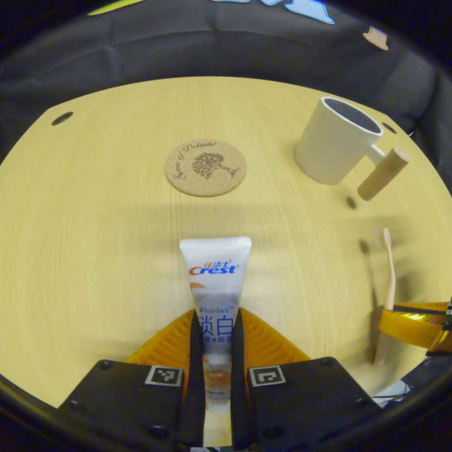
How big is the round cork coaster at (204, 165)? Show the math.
True span ≈ 10.2 cm
Edge pixels: (164, 167), (246, 167)
Apparent span = 246 - 164 = 82 px
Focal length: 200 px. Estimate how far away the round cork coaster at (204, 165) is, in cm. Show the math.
Depth = focal length · true span / apparent span = 200 · 10.2 / 82 = 24.9 cm
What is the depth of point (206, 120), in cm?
28.8
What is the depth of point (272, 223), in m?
0.213
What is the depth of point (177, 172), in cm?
23.0
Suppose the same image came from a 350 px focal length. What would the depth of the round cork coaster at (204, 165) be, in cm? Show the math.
Depth = focal length · true span / apparent span = 350 · 10.2 / 82 = 43.5 cm
